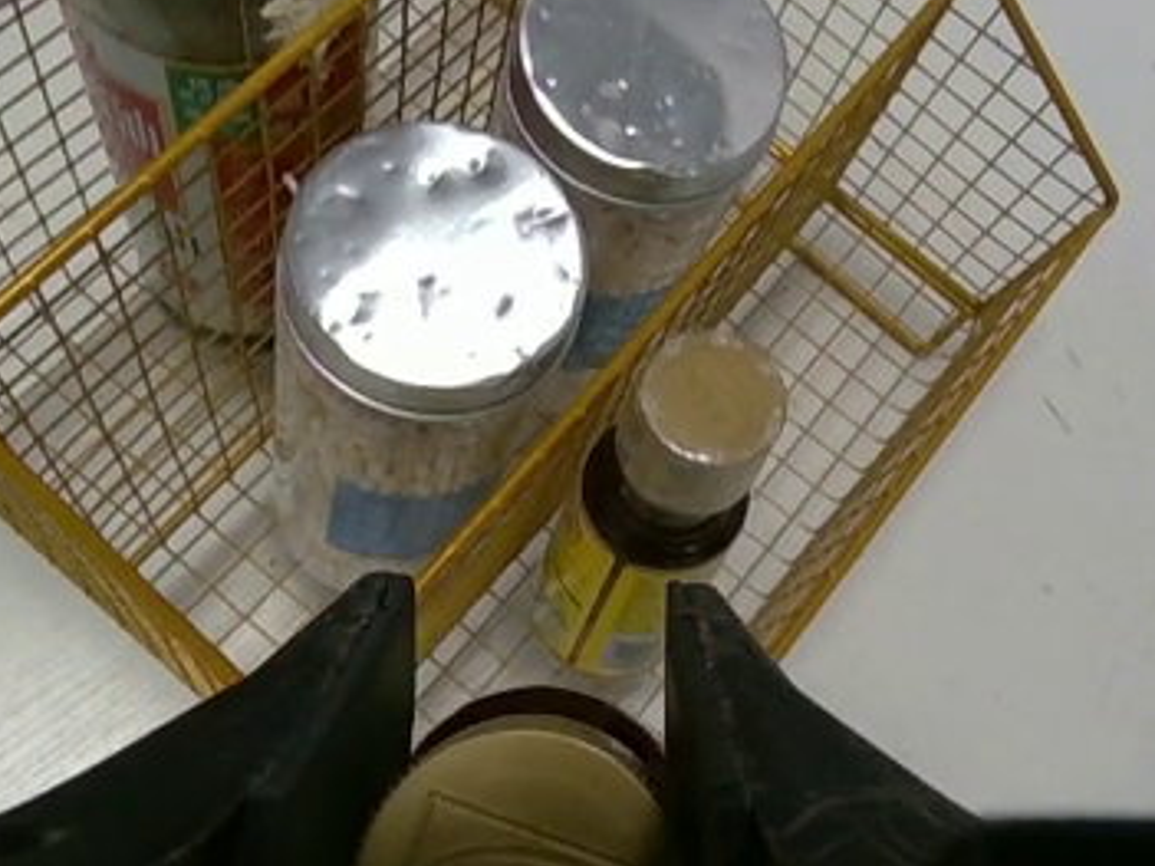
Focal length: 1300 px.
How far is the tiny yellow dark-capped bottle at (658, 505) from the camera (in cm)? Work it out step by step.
Physical size ≈ 3.6 cm
Opposite edges: (585, 459), (727, 549)
Size in the image = √((727 - 585)² + (549 - 459)²) = 168 px
Depth = focal length × physical size / size in the image = 1300 × 3.6 / 168 = 27.9 cm
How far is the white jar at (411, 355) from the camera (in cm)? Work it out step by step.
Physical size ≈ 5.5 cm
Opposite edges: (278, 355), (561, 355)
Size in the image = 561 - 278 = 283 px
Depth = focal length × physical size / size in the image = 1300 × 5.5 / 283 = 25.3 cm
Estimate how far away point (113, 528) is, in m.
0.39
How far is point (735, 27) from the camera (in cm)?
26.8
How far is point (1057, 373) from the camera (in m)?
0.47
